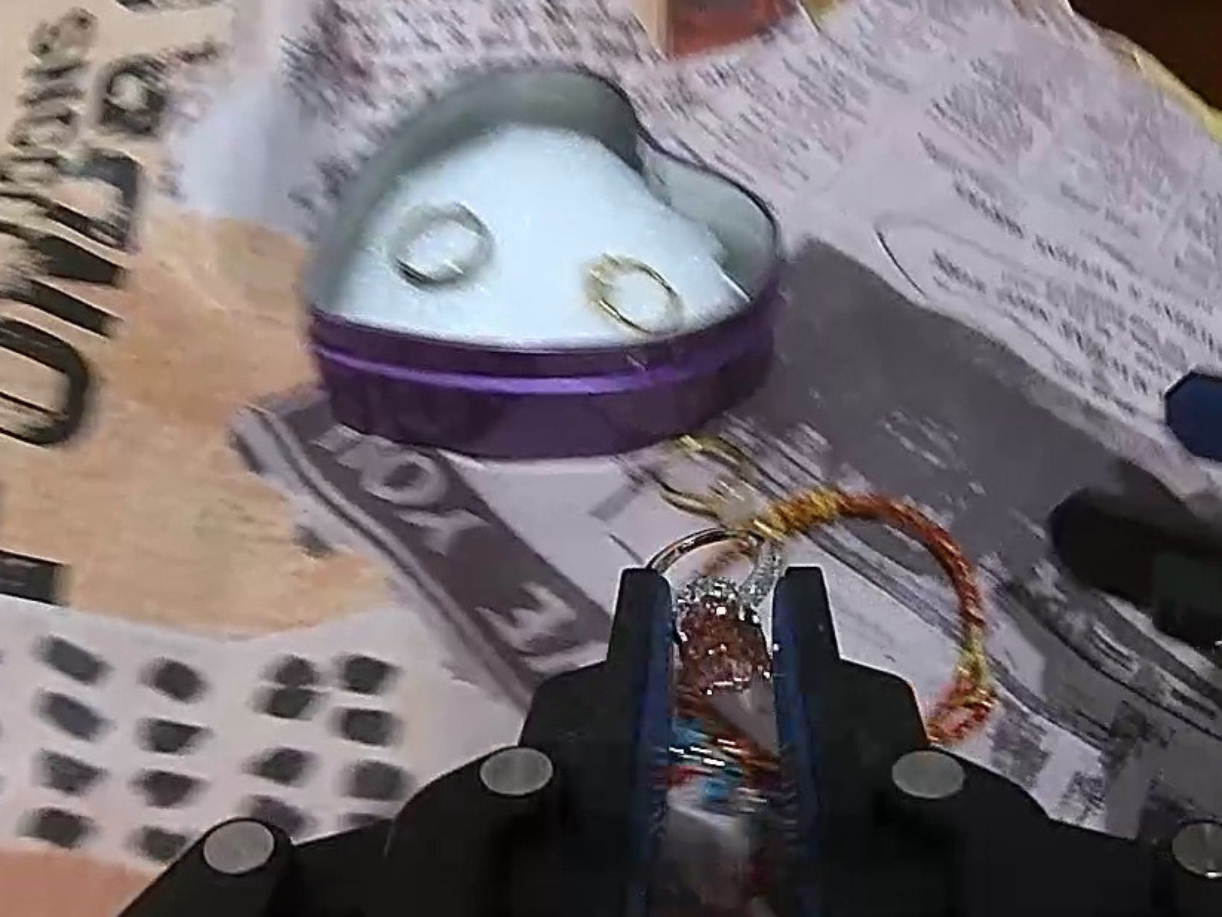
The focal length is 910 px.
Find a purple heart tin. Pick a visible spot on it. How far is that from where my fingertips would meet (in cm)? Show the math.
Where the fingertips would meet: at (727, 606), depth ≈ 13.1 cm
Purple heart tin: at (490, 399), depth ≈ 17.4 cm
Ahead = object depth − fingertip depth = 17.4 − 13.1 = 4.3 cm
Right of the fingertips ≈ -4.6 cm
Down from the fingertips ≈ -2.9 cm
Total distance = √(ahead² + right² + down²) = √(4.3² + (-4.6)² + (-2.9)²) = 6.9 cm
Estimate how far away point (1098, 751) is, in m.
0.152
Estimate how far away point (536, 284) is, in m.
0.193
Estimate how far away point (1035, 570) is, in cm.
17.7
